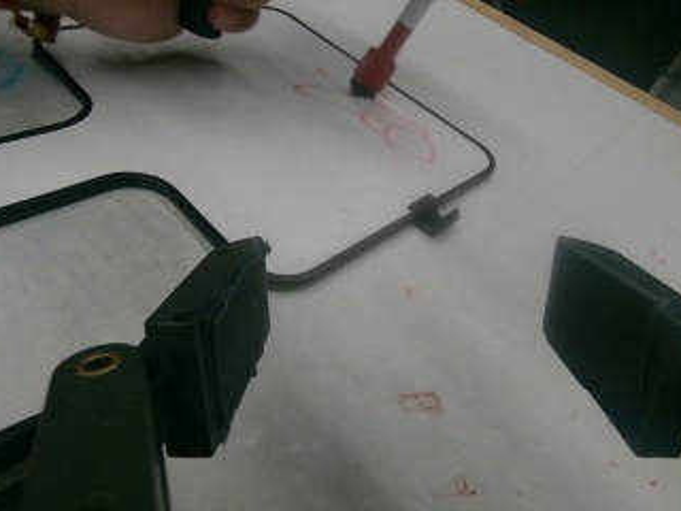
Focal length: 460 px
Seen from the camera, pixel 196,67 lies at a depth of 25.5 centimetres.
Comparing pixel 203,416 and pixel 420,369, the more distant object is pixel 420,369.
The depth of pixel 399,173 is 22.7 centimetres.
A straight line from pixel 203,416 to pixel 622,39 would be 177.5 centimetres long.
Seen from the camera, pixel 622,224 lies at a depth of 24.0 centimetres.
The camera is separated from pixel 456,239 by 20.7 centimetres.
